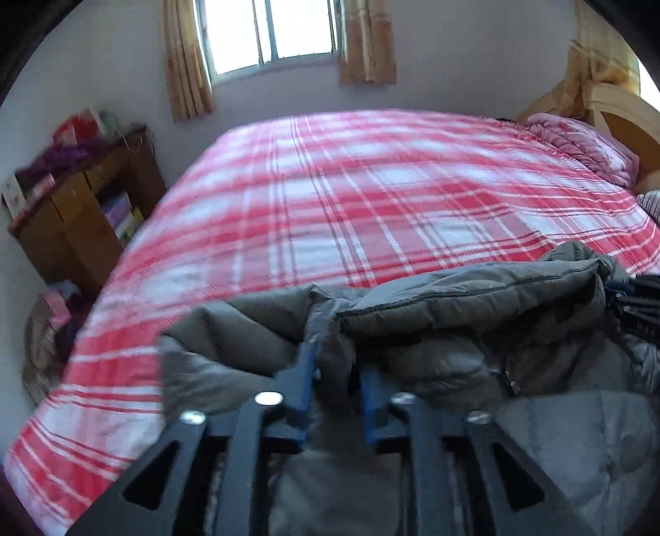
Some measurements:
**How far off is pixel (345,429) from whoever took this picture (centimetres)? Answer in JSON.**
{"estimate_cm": 11.8}

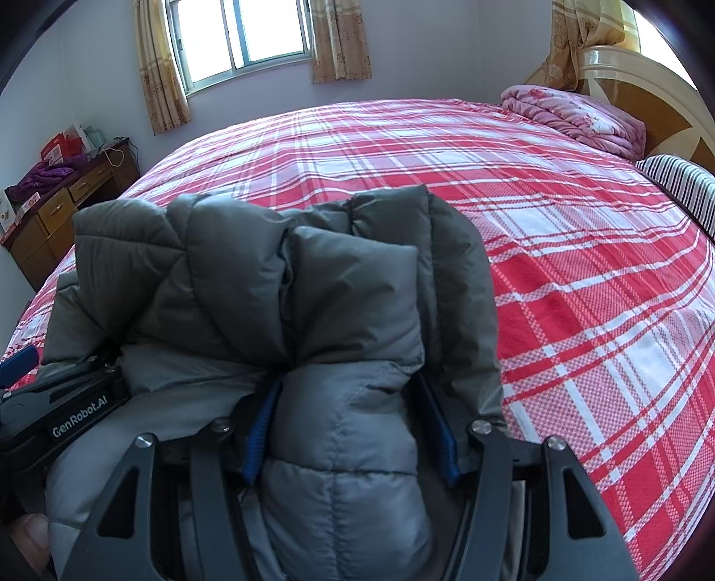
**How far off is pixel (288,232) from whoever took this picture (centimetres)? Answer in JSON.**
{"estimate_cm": 11.1}

